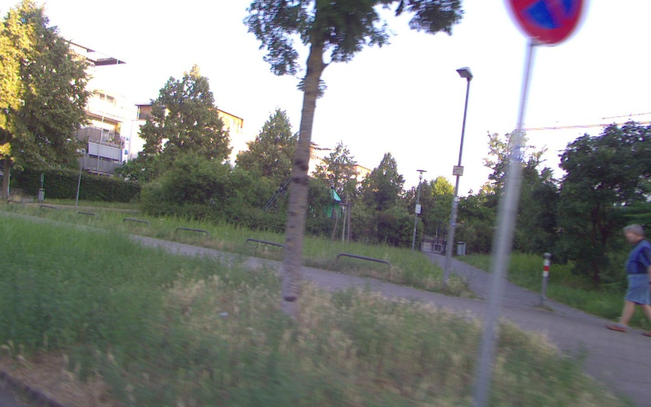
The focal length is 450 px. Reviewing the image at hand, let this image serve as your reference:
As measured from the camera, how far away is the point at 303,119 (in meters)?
4.96

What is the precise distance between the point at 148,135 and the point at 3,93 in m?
10.7

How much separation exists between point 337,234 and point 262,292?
56.9 feet

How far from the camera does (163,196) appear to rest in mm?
24046

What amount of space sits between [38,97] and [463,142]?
75.0 ft

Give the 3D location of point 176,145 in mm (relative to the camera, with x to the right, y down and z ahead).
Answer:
(-11317, -4232, 35156)

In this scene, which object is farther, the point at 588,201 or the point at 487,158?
the point at 487,158

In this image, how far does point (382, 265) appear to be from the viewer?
12426mm

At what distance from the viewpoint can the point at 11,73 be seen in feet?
75.4

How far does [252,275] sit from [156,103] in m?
29.8

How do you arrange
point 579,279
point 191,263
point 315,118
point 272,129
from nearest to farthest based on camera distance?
point 315,118 < point 191,263 < point 579,279 < point 272,129

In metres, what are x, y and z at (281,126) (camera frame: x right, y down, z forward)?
(-4.32, -7.32, 45.57)

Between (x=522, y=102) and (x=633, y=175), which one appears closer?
(x=522, y=102)

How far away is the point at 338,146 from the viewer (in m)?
57.8

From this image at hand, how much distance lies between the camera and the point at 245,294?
6.92m

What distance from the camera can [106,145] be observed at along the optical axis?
48.5m

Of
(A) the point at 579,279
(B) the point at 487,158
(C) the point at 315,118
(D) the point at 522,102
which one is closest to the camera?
(D) the point at 522,102

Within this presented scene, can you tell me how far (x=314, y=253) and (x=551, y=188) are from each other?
748 cm

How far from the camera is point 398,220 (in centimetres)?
2524

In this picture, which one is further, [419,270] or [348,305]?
[419,270]

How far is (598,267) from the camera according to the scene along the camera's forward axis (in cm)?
1273

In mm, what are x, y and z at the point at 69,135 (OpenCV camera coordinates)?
(-16110, -4121, 29240)

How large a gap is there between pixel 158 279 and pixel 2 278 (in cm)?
183
